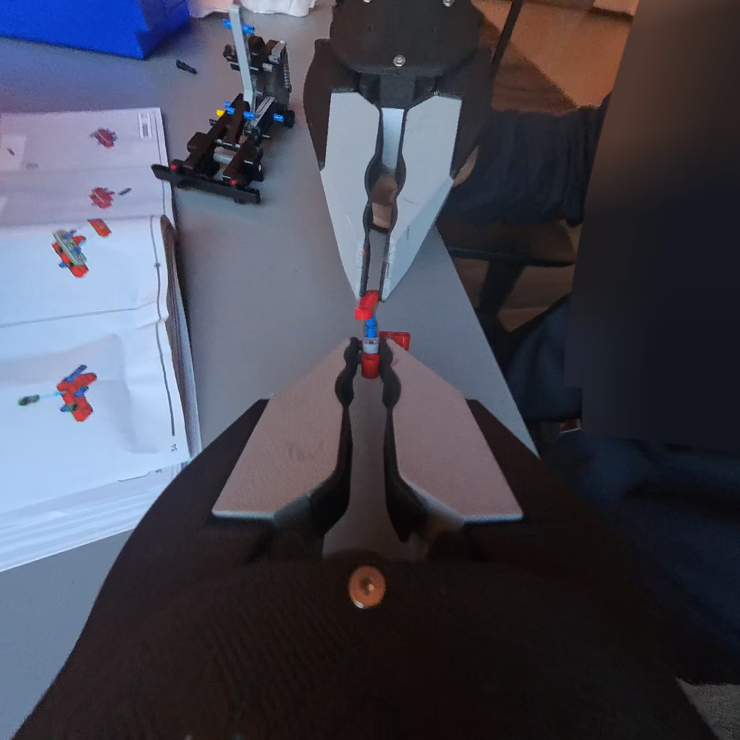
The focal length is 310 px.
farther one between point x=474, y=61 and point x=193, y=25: Point x=193, y=25.
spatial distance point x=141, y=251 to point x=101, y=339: 2.3 in.
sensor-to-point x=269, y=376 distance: 7.3 in.
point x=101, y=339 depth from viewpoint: 6.8 in.
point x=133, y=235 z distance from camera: 7.4 in.
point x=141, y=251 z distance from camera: 7.4 in.
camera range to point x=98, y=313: 6.9 in.
